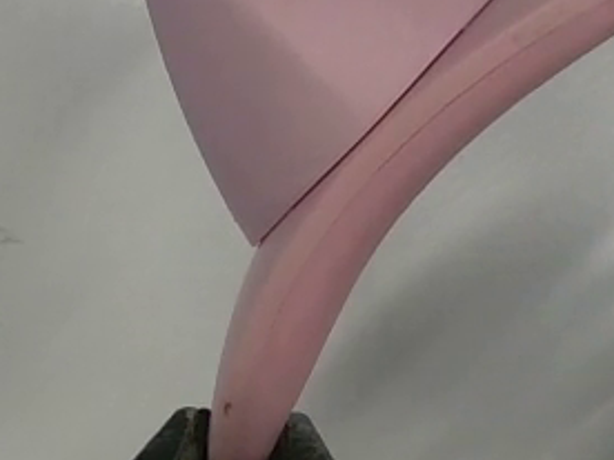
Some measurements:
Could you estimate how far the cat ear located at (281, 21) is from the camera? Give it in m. Roughly 0.118 m
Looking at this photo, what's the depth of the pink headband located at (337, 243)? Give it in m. Roughly 0.115 m
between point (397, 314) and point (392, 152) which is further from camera Point (397, 314)
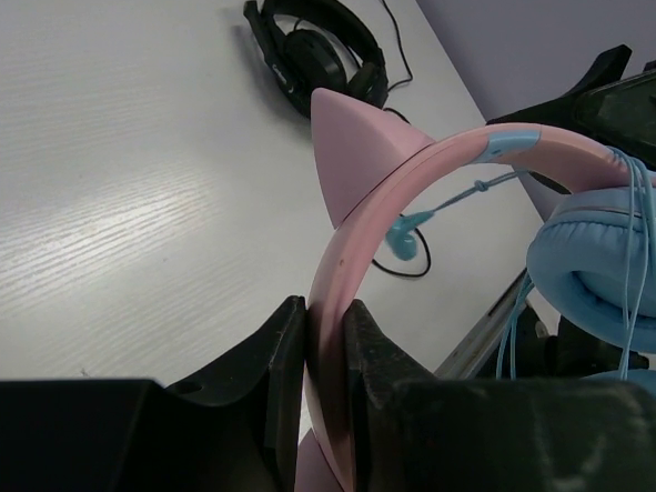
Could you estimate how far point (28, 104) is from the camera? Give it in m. Roughly 0.329 m
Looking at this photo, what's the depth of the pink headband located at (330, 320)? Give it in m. Roughly 0.128 m
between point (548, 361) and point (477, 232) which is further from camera Point (477, 232)
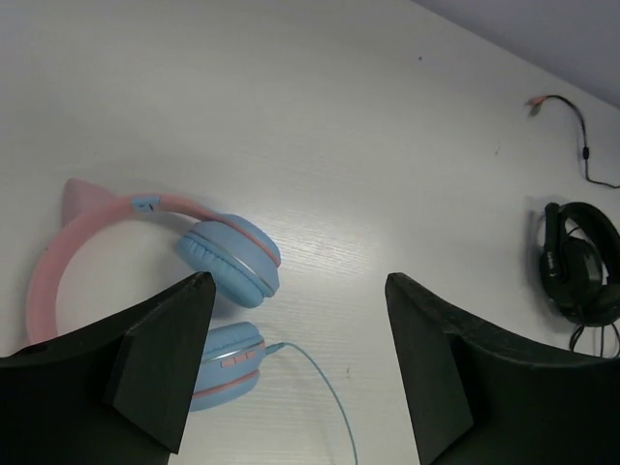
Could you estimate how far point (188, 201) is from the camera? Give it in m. Roughly 0.327 m
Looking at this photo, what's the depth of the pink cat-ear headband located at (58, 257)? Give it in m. Roughly 0.300 m
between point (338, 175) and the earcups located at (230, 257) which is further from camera Point (338, 175)
